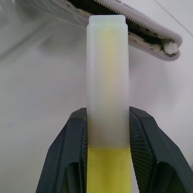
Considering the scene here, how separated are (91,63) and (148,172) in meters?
0.061

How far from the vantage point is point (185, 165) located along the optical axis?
2.29 inches

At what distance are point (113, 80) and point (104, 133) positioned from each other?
1.17 inches

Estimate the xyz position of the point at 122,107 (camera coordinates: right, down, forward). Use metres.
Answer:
(0.014, 0.006, 0.087)

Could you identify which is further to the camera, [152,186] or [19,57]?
[19,57]

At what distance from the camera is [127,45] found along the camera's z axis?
0.094 metres

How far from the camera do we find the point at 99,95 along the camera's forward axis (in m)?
0.088

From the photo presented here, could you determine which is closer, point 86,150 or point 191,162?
point 86,150

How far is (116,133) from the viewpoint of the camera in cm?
8.6

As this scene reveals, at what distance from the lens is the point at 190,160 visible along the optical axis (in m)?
0.181

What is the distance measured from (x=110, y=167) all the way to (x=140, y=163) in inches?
0.93

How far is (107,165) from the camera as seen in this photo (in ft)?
0.283

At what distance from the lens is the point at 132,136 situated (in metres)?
0.082

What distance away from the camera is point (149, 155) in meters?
0.061

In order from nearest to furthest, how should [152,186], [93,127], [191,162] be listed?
[152,186] → [93,127] → [191,162]

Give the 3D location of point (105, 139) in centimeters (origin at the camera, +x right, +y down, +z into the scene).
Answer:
(0.5, 2.3, 8.5)

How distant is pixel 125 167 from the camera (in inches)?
3.40

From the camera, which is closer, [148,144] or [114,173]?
[148,144]

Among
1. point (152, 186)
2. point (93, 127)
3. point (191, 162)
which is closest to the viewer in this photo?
point (152, 186)

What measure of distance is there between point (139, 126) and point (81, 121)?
2.6 cm

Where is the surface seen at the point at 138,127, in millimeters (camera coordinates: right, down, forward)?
(19, 14, 73)

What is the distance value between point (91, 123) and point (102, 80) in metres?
0.024

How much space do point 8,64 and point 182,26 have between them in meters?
0.268
